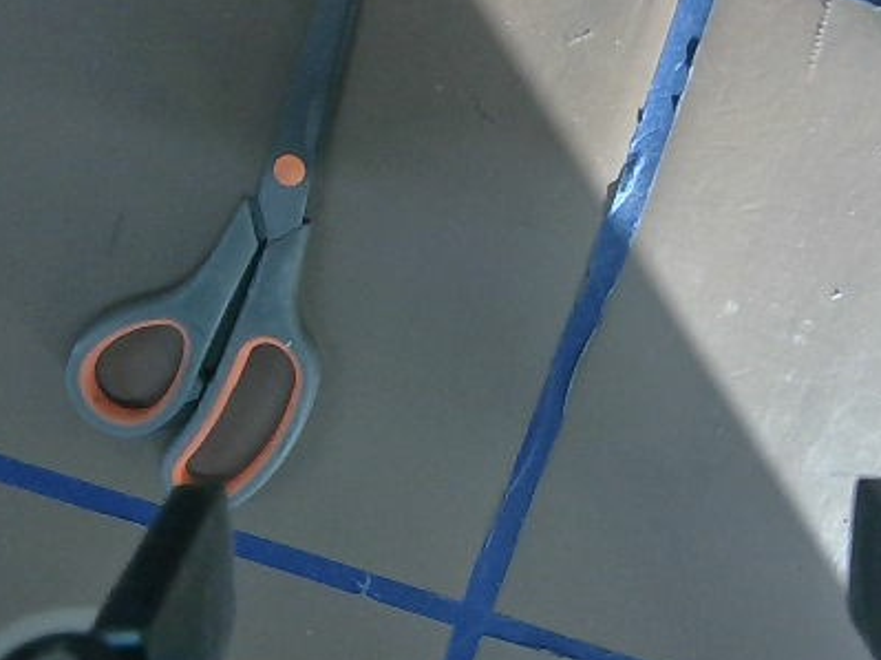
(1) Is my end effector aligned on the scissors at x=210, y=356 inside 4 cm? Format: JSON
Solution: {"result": false}
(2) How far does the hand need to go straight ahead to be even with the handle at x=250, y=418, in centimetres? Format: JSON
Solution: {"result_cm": 17.2}
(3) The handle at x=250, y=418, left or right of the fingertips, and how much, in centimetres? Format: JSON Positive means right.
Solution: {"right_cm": -8.6}
